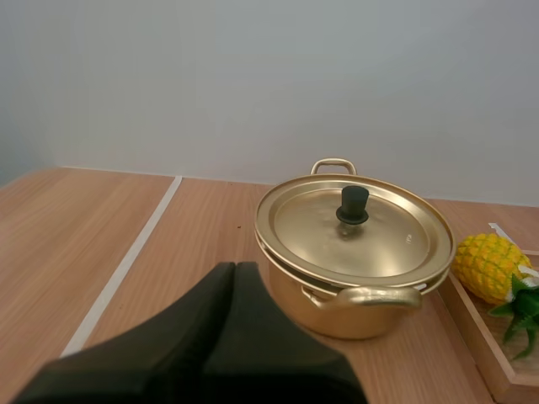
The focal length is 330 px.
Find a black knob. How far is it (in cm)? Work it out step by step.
Position in the image: (353, 204)
Edges: (352, 224), (353, 185)
Apparent span = √((353 − 352)² + (224 − 185)²) = 39 px
Physical span ≈ 3.5 cm
Depth = focal length × physical span ÷ apparent span = 330 × 3.5 ÷ 39 = 29.6 cm
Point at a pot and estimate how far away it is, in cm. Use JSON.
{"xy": [354, 290], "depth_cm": 20.4}
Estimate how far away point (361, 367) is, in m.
0.249
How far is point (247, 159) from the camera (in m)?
0.482
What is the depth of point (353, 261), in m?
0.247
